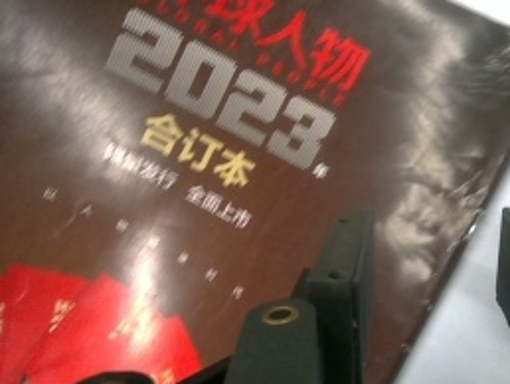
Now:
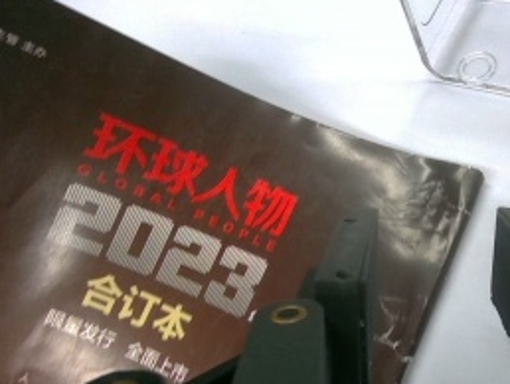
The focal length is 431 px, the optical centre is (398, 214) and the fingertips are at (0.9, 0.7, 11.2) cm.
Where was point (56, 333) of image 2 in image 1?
[116, 169]
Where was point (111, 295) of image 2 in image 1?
[171, 136]
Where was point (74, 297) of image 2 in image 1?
[133, 134]
